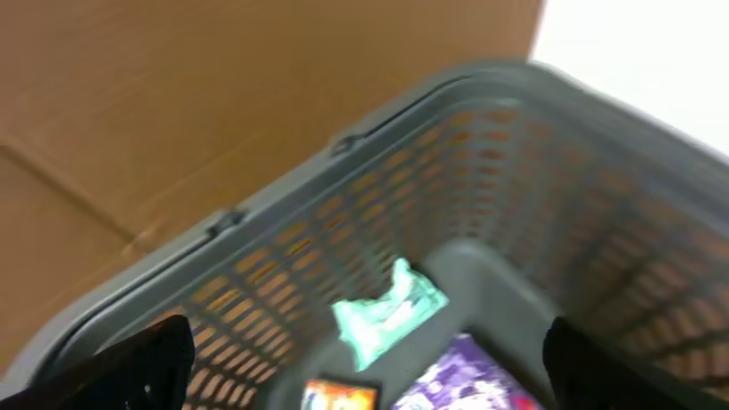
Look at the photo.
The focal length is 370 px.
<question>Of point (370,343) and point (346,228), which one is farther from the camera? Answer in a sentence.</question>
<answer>Point (370,343), it's more distant.</answer>
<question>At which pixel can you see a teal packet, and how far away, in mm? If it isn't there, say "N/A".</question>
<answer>(387,310), 414 millimetres</answer>
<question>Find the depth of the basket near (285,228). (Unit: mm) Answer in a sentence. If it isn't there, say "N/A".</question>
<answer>It's 278 millimetres away.</answer>
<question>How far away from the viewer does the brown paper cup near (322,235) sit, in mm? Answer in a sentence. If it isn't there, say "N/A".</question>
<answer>N/A</answer>
